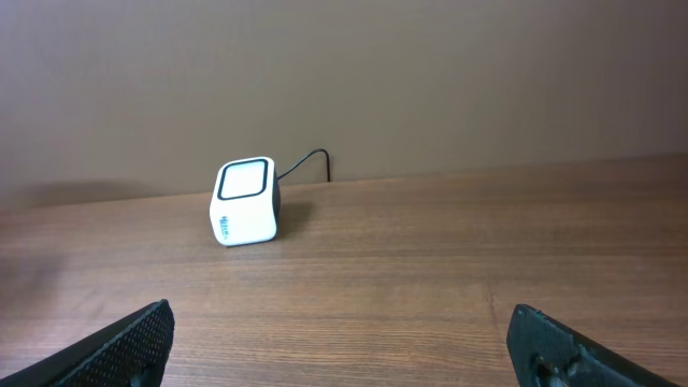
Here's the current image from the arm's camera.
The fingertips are 189 mm off the table.
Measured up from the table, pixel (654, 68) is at 139 mm.
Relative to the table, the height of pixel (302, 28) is 264 mm.
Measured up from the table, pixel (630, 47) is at 173 mm.
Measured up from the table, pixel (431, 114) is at 107 mm.
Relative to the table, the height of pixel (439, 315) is 0 mm.
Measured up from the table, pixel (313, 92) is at 165 mm.
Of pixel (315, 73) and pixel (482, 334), pixel (482, 334) is lower.
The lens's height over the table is 261 mm.
